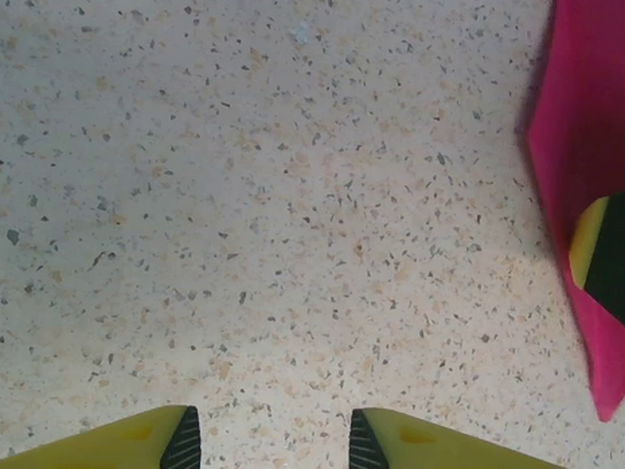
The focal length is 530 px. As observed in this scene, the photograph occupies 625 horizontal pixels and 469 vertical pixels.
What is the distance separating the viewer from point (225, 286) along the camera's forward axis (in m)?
0.172

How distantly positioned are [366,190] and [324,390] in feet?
0.243

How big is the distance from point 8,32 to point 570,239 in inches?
9.07

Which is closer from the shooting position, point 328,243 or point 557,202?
point 328,243

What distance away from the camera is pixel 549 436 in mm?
229

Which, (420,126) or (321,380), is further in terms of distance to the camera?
(420,126)

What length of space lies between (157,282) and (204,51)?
0.078 metres

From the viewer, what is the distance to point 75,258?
15.3 cm

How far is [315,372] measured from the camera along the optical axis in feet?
0.605

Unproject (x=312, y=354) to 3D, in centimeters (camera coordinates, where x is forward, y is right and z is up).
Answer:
(18.4, 0.0, -4.2)

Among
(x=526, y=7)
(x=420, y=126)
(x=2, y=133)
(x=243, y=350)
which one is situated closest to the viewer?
(x=2, y=133)

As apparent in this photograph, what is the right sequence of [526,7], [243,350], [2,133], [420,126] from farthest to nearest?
[526,7], [420,126], [243,350], [2,133]

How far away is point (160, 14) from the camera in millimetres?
167

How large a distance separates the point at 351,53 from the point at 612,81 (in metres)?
0.131

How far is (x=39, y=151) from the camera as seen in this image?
15.0 cm

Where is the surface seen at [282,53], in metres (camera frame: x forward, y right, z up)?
(0.185, -0.011, 0.064)

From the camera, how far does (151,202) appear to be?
0.536 ft

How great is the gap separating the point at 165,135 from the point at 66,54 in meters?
0.038

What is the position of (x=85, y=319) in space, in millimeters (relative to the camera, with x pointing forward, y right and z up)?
(153, -69, -26)

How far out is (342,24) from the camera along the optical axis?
196 mm

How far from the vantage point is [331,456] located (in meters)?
0.186

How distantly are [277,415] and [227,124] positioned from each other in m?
0.101
